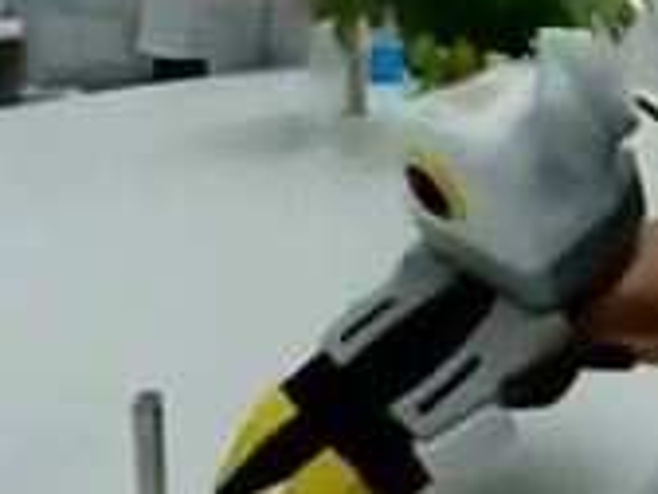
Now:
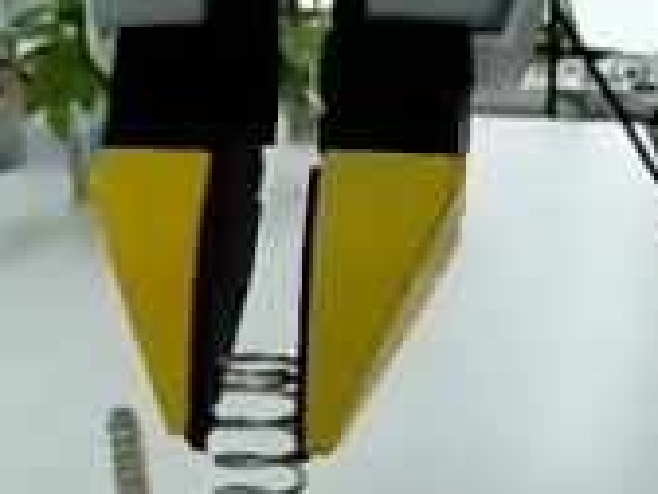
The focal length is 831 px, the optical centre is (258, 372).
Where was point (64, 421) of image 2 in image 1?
[301, 313]
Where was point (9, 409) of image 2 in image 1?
[253, 292]
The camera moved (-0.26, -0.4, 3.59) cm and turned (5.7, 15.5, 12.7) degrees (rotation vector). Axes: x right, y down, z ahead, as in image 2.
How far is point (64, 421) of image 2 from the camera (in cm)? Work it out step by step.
In image 1: (301, 313)
Lens distortion: small
Corrected for the turn = (301, 313) rotated by (-5.7, -15.5, -12.7) degrees = (70, 412)
Parallax in y = 412 − 421 = -9 px, too small to triangulate
Estimated depth ≈ 46.1 cm
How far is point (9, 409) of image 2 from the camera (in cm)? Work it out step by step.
In image 1: (253, 292)
Lens distortion: too large to triangulate
Estimated depth ≈ 48.5 cm
